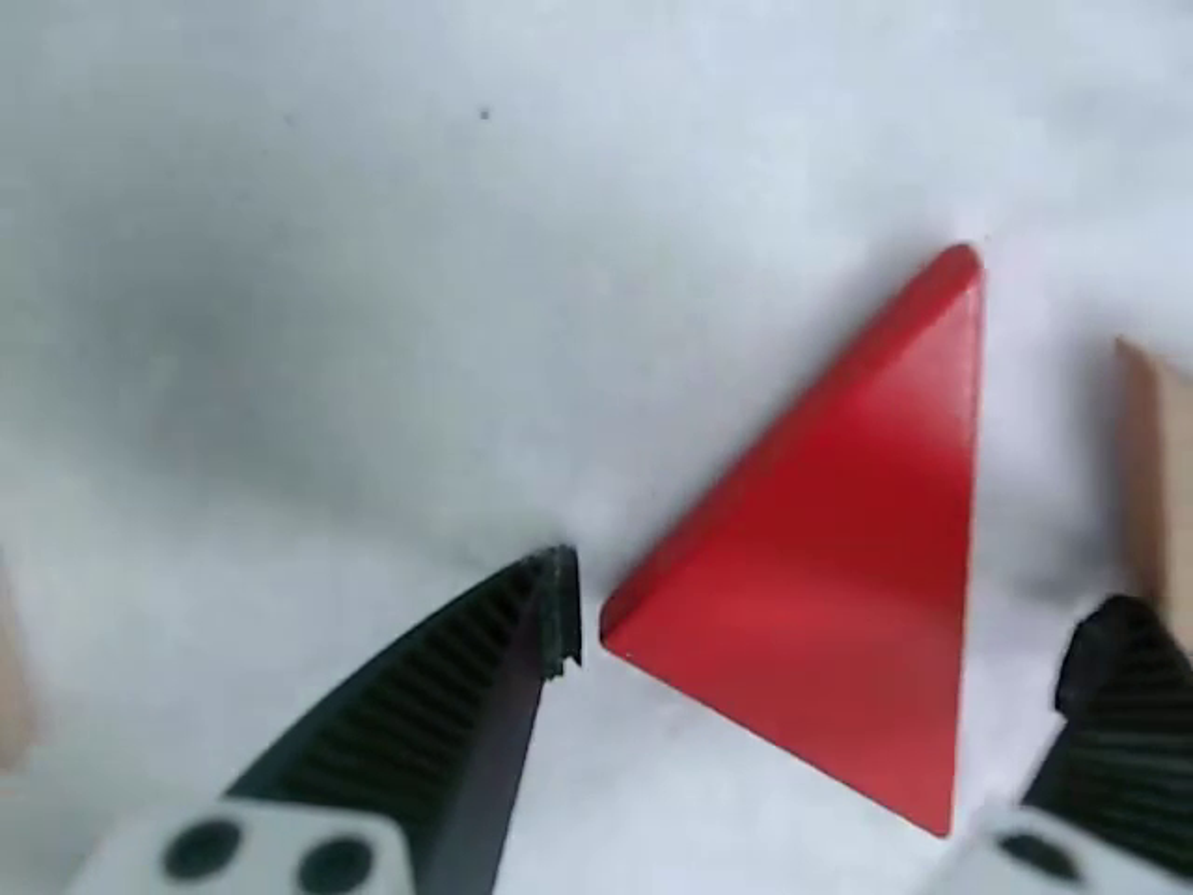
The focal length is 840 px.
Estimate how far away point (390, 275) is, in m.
0.110
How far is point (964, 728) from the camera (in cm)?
14.6
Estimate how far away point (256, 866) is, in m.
0.072
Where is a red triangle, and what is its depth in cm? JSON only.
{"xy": [847, 562], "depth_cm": 11.7}
